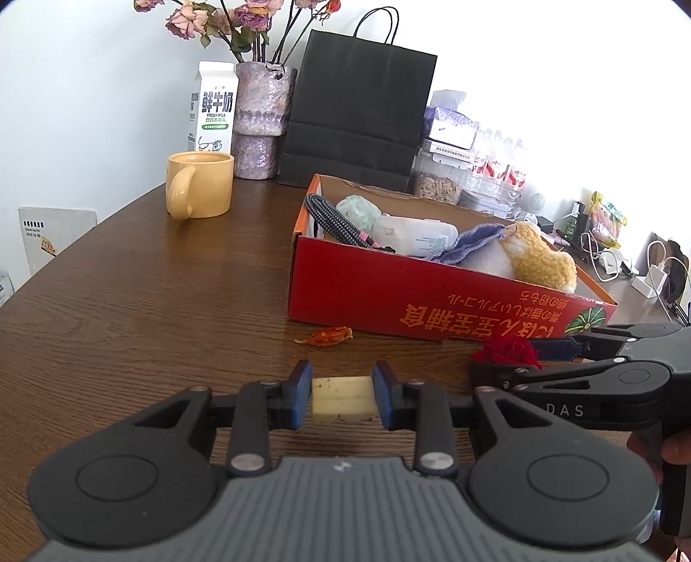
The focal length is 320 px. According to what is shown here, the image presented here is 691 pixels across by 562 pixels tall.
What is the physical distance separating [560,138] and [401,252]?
28.26 inches

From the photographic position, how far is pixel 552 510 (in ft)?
0.124

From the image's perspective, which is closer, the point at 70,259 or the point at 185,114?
the point at 70,259

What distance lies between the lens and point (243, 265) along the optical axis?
31.1 cm

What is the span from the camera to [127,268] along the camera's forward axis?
26.4 centimetres

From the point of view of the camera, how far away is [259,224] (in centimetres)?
41.1

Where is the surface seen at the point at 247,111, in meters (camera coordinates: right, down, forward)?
(-0.181, -0.332, 0.523)

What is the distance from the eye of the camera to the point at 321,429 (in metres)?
0.172

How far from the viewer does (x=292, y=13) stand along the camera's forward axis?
1.355ft

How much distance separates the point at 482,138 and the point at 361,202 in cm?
47.7

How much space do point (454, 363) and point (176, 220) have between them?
14.36 inches

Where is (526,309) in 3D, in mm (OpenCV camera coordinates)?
(155, 18, 242)

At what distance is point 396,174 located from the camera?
0.609m

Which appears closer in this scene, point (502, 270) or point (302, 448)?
point (302, 448)

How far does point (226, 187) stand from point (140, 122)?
0.484 metres

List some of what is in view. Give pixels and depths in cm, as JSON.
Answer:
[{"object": "table", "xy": [129, 281], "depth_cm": 24.8}, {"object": "pale block", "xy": [341, 397], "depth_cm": 13.1}]

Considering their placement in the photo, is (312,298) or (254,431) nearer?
(254,431)

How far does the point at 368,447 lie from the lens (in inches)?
6.54
